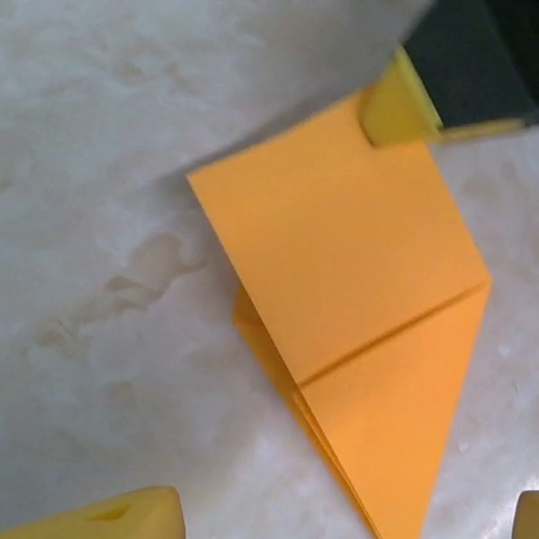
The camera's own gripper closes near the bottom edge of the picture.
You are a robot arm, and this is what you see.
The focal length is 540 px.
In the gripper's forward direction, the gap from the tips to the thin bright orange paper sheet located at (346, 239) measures 147 millimetres.
